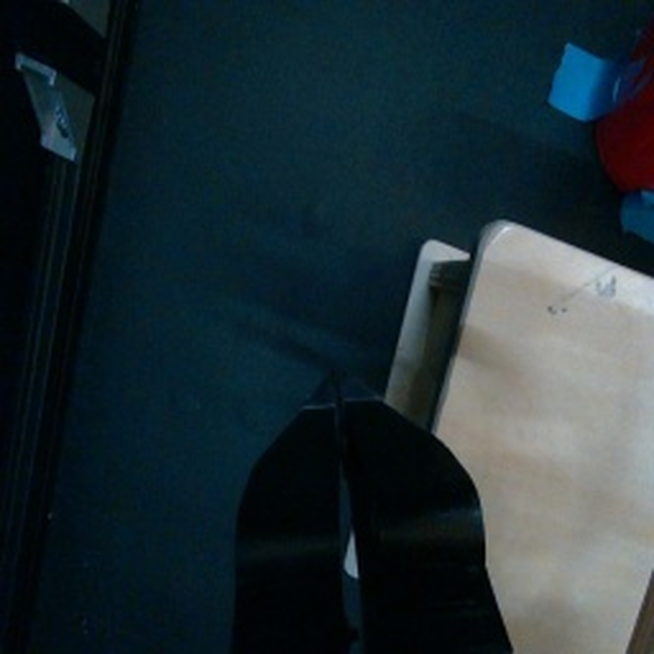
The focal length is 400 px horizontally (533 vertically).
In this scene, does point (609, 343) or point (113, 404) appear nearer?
point (609, 343)

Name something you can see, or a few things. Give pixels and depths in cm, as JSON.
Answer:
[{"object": "wooden box", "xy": [550, 438], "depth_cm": 12.2}]

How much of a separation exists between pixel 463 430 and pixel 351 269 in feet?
0.360

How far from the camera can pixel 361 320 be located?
0.728ft

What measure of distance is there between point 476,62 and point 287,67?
0.098m

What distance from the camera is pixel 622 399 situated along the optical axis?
0.395 feet

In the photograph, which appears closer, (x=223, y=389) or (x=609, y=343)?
(x=609, y=343)

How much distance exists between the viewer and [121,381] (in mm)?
235

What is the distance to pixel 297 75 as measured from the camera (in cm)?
21.1

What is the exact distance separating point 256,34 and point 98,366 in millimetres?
167

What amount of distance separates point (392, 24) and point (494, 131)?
67mm

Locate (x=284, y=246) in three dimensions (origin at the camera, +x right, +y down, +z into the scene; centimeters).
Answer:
(-2.4, -3.4, 22.0)

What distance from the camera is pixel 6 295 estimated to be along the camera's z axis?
220 mm

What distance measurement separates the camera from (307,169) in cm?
21.5

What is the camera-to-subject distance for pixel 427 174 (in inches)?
8.33

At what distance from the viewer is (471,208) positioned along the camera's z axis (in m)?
0.212

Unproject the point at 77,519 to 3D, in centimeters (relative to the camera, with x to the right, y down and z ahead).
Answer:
(-15.5, 8.8, 24.5)
